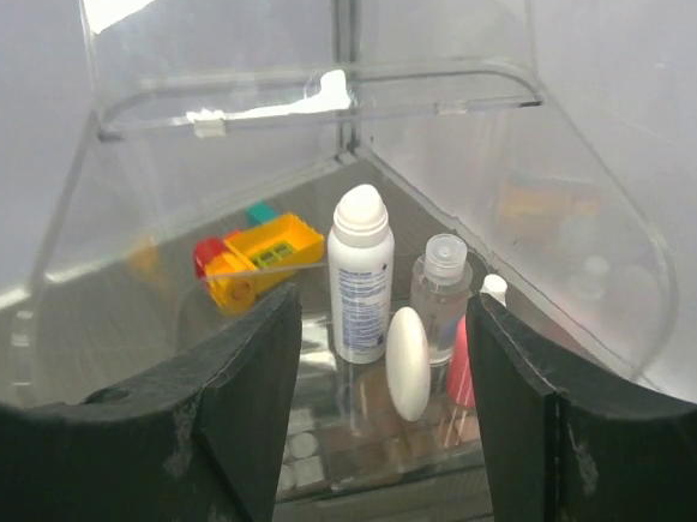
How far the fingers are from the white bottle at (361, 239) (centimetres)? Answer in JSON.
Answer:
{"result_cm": 16.8}
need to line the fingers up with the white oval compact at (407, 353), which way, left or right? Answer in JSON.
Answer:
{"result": "right"}
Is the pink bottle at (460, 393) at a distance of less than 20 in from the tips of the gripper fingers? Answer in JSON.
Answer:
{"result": true}
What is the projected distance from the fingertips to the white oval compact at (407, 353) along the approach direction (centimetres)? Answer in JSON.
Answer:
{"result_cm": 6.9}
